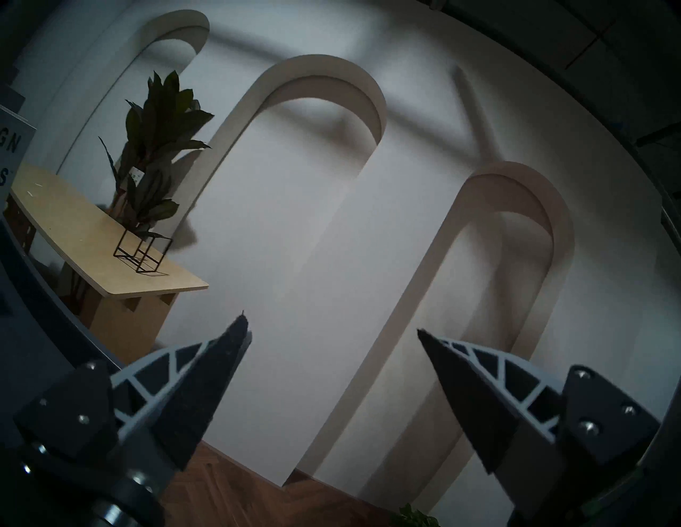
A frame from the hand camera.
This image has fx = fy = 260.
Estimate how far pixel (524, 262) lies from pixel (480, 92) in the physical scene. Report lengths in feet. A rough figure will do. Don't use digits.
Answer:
Three feet.
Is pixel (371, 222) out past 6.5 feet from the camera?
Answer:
Nope.
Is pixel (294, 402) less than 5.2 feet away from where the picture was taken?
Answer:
Yep.
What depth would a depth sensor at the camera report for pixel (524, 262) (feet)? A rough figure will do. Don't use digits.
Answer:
Five feet.
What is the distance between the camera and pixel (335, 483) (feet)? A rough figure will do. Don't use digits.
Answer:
Four feet.
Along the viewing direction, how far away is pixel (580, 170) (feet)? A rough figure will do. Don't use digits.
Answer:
Four feet.
